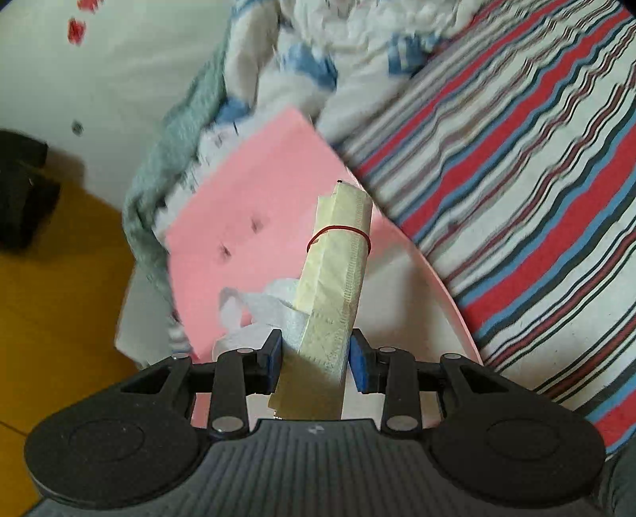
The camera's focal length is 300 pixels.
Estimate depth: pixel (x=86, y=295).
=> Approximately 35.9 inches
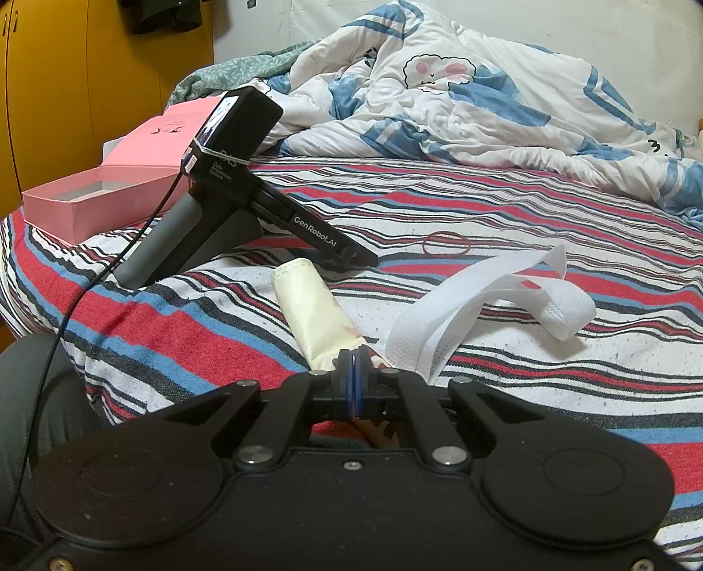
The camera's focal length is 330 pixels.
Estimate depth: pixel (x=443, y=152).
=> Approximately 24.4 inches
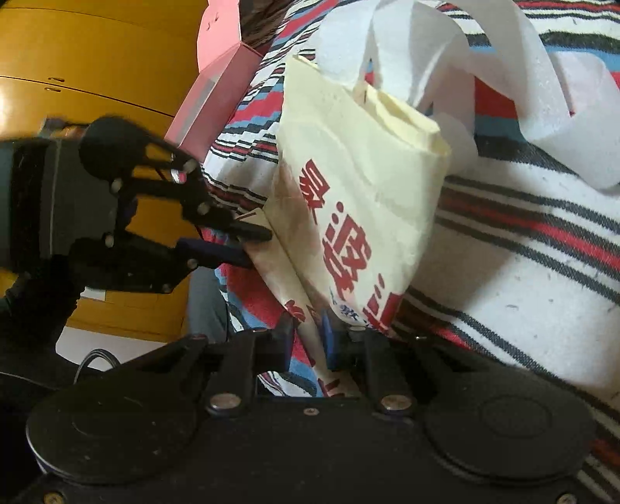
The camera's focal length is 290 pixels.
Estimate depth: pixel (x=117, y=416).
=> Approximately 1.7 inches
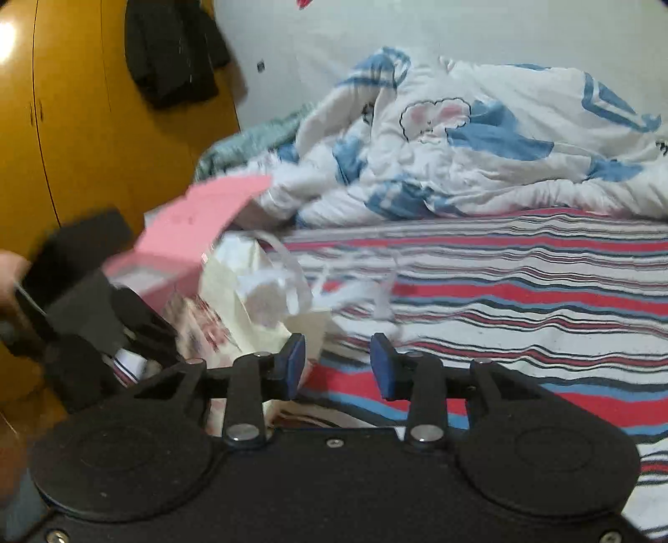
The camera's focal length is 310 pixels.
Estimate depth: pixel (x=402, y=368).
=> Approximately 3.8 inches
